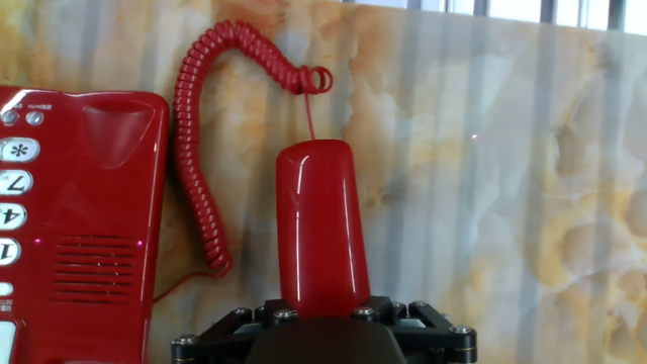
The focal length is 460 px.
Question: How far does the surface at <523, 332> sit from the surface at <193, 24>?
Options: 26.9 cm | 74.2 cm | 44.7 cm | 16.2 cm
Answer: 26.9 cm

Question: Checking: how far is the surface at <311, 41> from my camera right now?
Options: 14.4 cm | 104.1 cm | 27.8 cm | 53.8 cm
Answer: 27.8 cm

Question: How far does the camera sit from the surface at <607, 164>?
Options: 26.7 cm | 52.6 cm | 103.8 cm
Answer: 26.7 cm

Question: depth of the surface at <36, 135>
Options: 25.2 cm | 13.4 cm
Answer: 25.2 cm

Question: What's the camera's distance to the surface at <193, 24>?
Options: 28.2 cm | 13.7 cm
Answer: 28.2 cm

